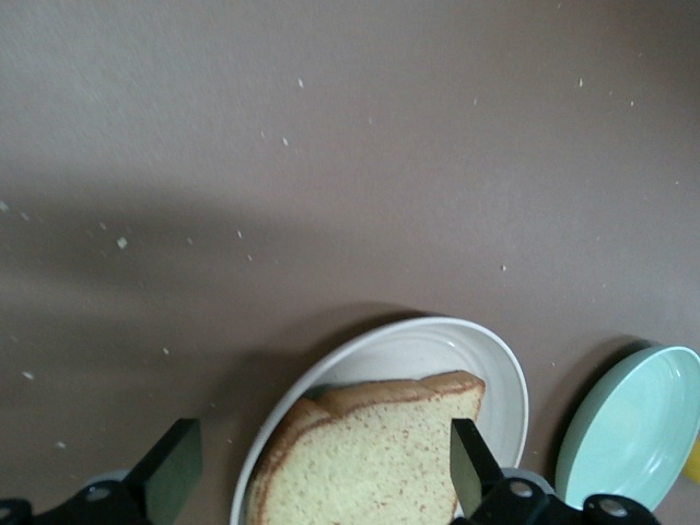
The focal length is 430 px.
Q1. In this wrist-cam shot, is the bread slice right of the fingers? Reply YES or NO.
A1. YES.

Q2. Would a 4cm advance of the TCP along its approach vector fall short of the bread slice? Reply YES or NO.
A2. YES.

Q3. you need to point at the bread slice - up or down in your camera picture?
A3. Down.

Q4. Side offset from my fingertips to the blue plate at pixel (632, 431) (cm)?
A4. Right by 29.1cm.

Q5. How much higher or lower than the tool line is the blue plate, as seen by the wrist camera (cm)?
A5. Down by 12.5cm.

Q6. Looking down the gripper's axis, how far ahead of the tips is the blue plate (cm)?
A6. 24.9cm.

